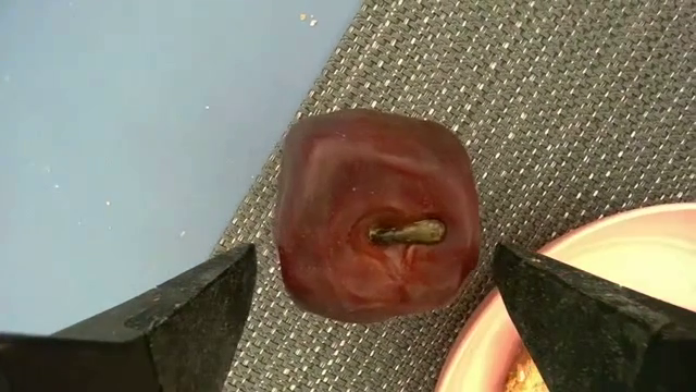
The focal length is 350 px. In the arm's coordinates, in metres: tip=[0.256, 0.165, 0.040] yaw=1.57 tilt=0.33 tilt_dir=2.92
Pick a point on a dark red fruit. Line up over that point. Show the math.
Dark red fruit: at (375, 218)
Spot straight below the gripper: (383, 261)
Error right in the image: about -0.006 m
Error up in the image: about 0.015 m
Image right, in the arm's axes = (cos(yaw), sin(yaw)) = (cos(1.57), sin(1.57)) = (0.001, 1.000)
Image up, in the arm's axes = (-sin(yaw), cos(yaw)) = (-1.000, 0.001)
Move = error right * image right + error up * image up = -0.006 * (0.001, 1.000) + 0.015 * (-1.000, 0.001) = (-0.015, -0.006) m
New position = tip + move = (0.256, 0.165) + (-0.015, -0.006) = (0.241, 0.159) m
Distance to move = sqrt((-0.015)^2 + (-0.006)^2) = 0.016 m
Lined up to begin with (within 0.02 m)? 0.016 < 0.02, so yes
